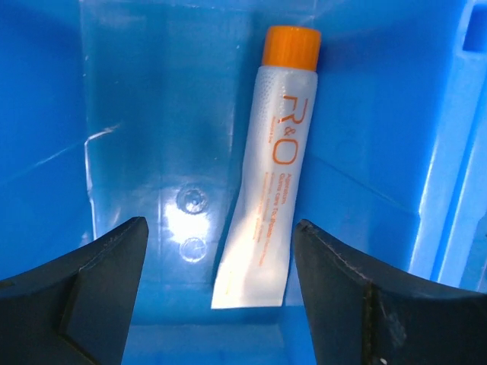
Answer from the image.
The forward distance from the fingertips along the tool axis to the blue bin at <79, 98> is 6.7 centimetres.
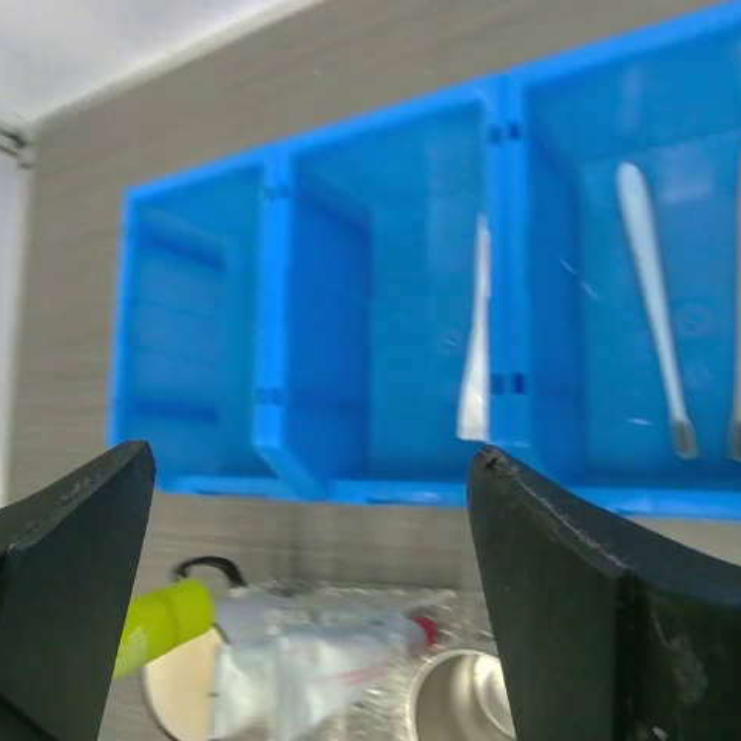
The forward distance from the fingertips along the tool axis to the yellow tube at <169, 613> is 3.3 centimetres.
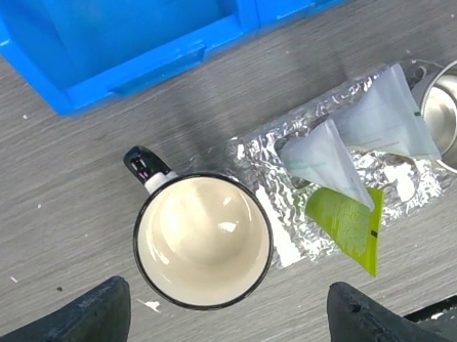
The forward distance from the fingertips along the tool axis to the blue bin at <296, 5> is 22.6 centimetres.
